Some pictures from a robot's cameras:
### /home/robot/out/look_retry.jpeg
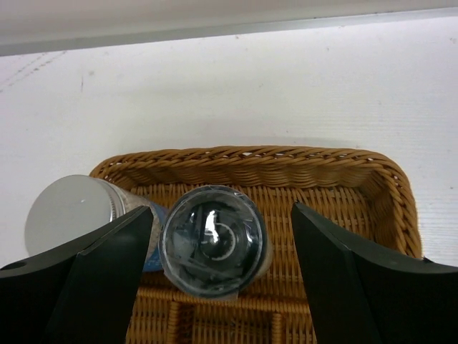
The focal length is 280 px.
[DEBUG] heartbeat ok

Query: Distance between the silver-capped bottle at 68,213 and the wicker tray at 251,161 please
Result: I get 14.9 centimeters.
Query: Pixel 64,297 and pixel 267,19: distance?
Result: About 39.7 centimeters apart.
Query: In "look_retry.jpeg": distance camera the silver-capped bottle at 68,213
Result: 15.9 centimeters.
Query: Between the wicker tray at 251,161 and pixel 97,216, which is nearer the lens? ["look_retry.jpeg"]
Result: Looks like pixel 97,216.
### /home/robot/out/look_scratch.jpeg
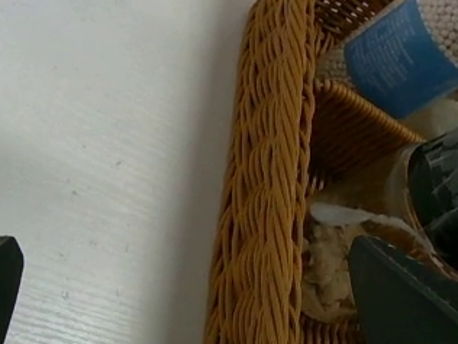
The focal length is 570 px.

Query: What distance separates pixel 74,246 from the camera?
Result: The camera is 23.7 centimeters from pixel 74,246.
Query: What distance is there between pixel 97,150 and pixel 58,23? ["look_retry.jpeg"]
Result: About 22.7 centimeters.
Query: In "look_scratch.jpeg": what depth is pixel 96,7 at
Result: Estimated at 29.6 centimeters.
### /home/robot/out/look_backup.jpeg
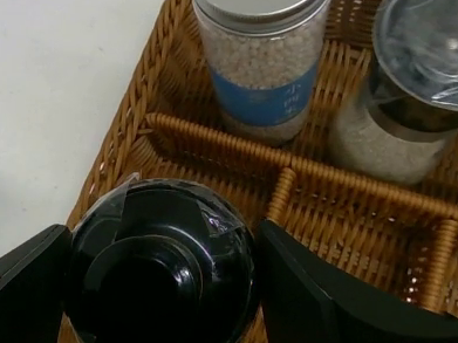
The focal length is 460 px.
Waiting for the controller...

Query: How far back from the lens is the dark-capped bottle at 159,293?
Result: Roughly 11.0 centimeters from the viewpoint.
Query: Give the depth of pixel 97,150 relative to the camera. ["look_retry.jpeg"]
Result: Estimated at 35.9 centimeters.
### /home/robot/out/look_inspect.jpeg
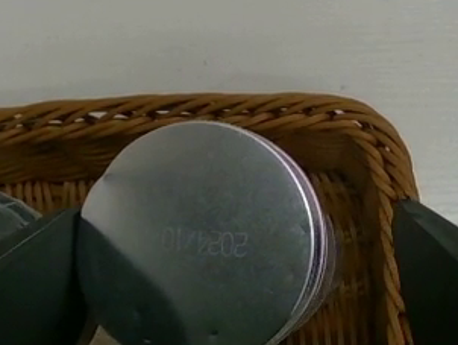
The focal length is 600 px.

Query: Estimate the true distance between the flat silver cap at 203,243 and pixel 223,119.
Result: It's about 12.4 centimeters.
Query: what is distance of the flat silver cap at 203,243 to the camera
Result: Roughly 13.4 centimeters.
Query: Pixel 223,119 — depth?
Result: Close to 25.2 centimeters.
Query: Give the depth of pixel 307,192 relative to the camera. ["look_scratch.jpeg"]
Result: 32.6 centimeters, roughly.
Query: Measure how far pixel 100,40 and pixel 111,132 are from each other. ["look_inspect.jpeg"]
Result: The distance is about 10.0 centimeters.
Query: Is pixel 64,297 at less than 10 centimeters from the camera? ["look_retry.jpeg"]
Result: yes
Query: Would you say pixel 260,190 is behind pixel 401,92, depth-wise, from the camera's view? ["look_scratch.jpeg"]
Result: no
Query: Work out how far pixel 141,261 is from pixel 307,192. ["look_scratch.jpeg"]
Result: That's roughly 11.6 centimeters.
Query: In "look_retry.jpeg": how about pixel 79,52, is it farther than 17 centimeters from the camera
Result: yes
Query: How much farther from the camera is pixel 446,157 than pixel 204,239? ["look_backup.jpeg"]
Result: 18.2 centimeters farther.
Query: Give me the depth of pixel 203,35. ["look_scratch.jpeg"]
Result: It's 33.7 centimeters away.
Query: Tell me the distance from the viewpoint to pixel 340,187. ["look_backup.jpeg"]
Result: It's 25.7 centimeters away.
